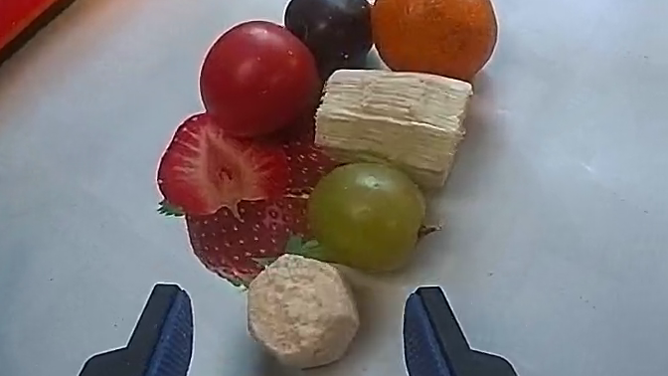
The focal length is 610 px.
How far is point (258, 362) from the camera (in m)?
0.140
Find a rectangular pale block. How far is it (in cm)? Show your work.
Position in the image: (394, 111)
Edges: (322, 96), (461, 141)
Size in pixels = sqrt((461 - 322)**2 + (141 - 96)**2) = 146 px
True size ~ 3.7 cm
Depth = focal length * true size / size in pixels = 610 * 3.7 / 146 = 15.5 cm
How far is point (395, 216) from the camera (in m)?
0.136
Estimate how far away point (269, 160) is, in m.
0.173
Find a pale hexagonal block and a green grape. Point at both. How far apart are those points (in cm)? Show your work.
Pale hexagonal block: pixel (302, 311), depth ~ 12.7 cm
Green grape: pixel (367, 214), depth ~ 13.7 cm
Difference in the image plane ~ 2.5 cm
Depth difference = 13.7 - 12.7 = 1.0 cm
Total distance = sqrt(difference in the image plane**2 + depth difference**2) = sqrt(2.5**2 + 1.0**2) = 2.7 cm
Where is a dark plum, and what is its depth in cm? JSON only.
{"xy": [329, 26], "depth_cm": 17.3}
